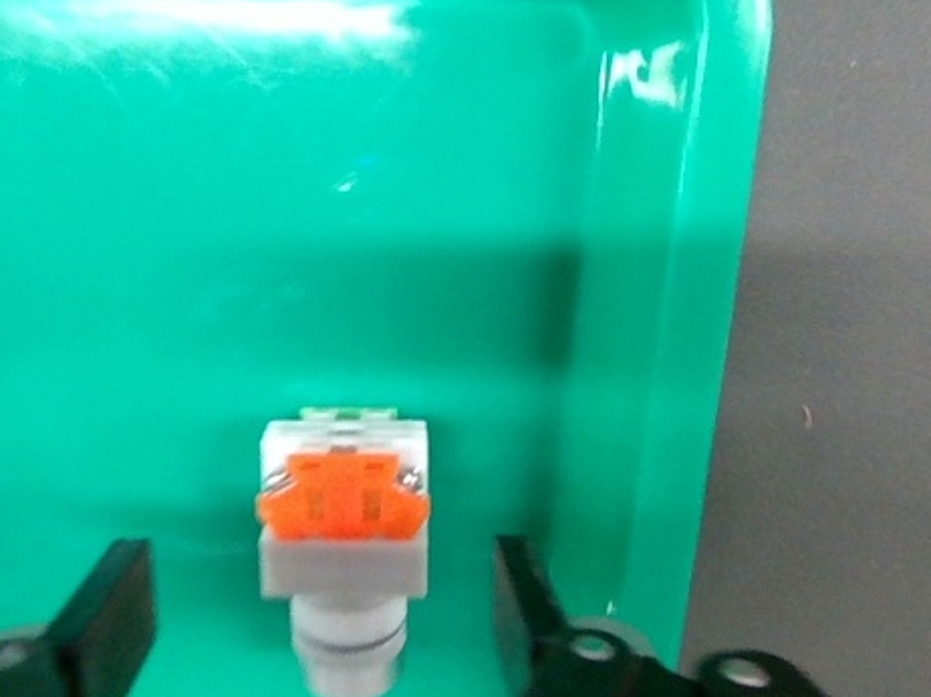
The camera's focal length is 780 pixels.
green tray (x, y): (125, 119)
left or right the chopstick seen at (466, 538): no chopstick in view
